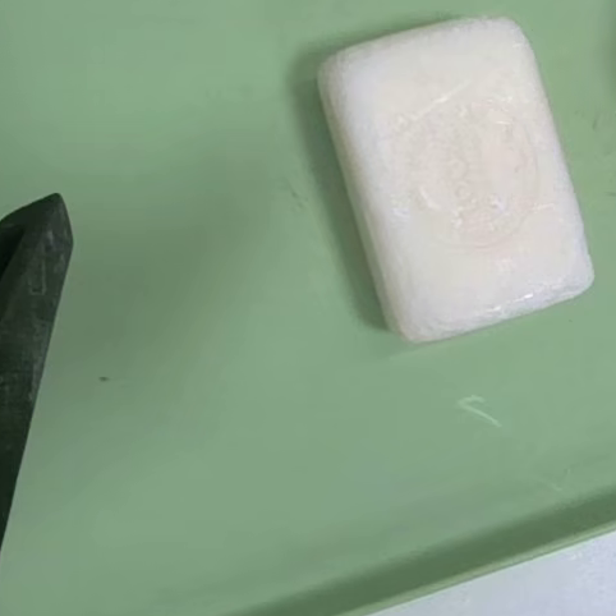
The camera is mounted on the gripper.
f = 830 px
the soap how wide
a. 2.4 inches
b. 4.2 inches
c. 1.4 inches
a. 2.4 inches

